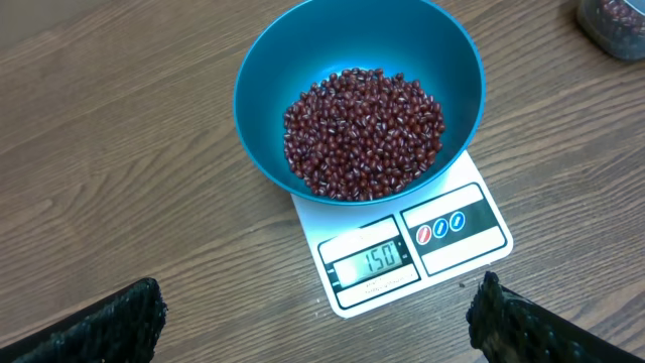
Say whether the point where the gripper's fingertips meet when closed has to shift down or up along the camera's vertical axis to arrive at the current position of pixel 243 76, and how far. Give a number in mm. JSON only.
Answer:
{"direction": "up", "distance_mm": 111}

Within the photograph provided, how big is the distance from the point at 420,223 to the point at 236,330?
0.590 ft

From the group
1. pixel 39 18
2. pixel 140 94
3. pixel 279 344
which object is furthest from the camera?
pixel 39 18

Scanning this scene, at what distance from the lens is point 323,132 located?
263mm

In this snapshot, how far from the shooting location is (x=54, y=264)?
0.324m

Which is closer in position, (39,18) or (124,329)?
(124,329)

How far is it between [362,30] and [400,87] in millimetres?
56

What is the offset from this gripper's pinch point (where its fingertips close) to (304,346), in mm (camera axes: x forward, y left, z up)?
(171, 14, -100)

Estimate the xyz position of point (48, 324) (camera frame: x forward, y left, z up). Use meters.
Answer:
(0.305, 0.258, -0.133)

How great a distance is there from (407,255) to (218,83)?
27.2 cm

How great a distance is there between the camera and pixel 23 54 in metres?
0.429

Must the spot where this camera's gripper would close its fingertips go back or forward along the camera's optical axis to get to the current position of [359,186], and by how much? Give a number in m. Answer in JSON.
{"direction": "forward", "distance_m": 0.151}

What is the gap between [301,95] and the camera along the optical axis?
289 millimetres

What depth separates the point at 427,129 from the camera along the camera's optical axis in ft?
0.833

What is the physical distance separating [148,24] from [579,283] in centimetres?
53.2

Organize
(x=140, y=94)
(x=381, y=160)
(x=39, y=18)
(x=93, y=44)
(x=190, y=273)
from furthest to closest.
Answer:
1. (x=39, y=18)
2. (x=93, y=44)
3. (x=140, y=94)
4. (x=190, y=273)
5. (x=381, y=160)

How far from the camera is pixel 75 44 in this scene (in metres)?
0.422

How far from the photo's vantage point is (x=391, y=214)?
0.887 feet

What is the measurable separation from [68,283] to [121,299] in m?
0.319

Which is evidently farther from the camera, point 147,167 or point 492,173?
point 147,167

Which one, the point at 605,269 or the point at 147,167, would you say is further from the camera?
the point at 147,167

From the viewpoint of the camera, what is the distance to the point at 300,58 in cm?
27.9

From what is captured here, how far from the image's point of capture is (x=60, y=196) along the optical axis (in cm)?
34.9

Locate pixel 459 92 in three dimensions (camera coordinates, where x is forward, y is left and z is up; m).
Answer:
(0.237, -0.098, 0.066)

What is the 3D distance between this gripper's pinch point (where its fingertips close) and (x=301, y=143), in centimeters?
18.5

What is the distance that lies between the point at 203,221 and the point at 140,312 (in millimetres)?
240

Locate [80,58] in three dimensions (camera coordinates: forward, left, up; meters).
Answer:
(0.411, 0.309, 0.157)
